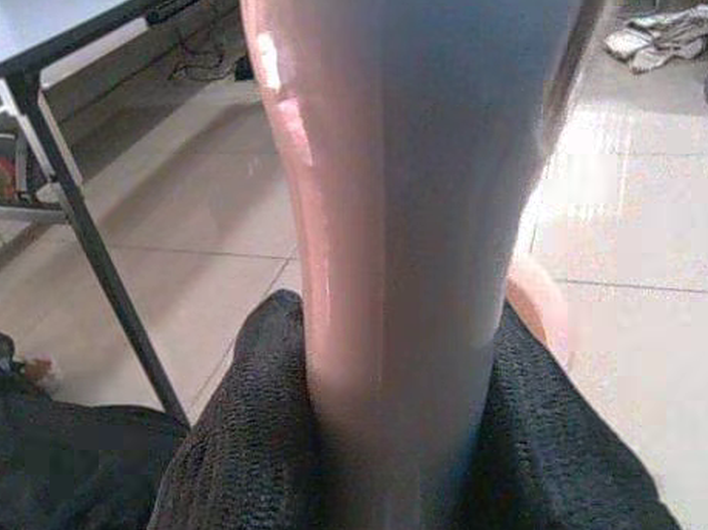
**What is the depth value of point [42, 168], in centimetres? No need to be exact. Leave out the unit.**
75

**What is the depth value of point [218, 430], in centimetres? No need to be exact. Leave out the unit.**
6

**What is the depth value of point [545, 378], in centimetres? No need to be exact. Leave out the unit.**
7

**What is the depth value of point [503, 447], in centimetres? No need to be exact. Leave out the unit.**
6

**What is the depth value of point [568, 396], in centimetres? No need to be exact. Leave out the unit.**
6

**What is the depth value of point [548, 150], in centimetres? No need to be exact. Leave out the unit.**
6

